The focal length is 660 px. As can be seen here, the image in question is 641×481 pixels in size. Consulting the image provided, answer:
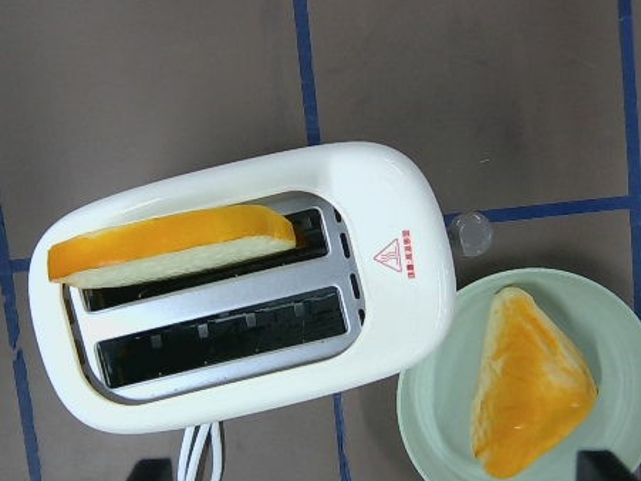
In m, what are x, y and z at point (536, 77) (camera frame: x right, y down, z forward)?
(0.160, -0.121, 0.488)

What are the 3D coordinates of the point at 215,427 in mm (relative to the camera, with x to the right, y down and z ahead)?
(-81, 144, 513)

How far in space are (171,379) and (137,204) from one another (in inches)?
3.66

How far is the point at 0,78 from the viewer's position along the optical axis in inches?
19.11

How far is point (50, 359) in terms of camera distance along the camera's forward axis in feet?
1.124

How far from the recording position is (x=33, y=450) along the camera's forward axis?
1.722 ft

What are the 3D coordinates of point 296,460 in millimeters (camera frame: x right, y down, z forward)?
(-19, 173, 523)

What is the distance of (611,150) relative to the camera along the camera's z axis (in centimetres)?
49.5

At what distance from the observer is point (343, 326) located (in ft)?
1.148

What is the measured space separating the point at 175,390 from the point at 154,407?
1.3 centimetres

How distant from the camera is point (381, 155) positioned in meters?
0.337

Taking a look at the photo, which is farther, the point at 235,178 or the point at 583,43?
the point at 583,43

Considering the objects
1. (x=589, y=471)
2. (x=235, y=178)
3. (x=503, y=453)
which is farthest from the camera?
(x=503, y=453)

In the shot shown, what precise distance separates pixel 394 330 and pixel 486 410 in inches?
7.02

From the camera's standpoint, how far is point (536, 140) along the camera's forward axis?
0.494 metres

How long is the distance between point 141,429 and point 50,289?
0.282 feet

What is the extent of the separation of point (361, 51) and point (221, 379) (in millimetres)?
265

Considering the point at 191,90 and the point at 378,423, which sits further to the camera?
the point at 378,423

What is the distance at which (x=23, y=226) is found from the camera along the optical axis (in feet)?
1.642

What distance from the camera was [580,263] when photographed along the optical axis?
0.506 meters

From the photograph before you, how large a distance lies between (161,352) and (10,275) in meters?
0.198

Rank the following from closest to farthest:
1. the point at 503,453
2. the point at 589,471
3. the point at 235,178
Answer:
the point at 589,471 → the point at 235,178 → the point at 503,453

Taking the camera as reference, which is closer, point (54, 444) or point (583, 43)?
point (583, 43)
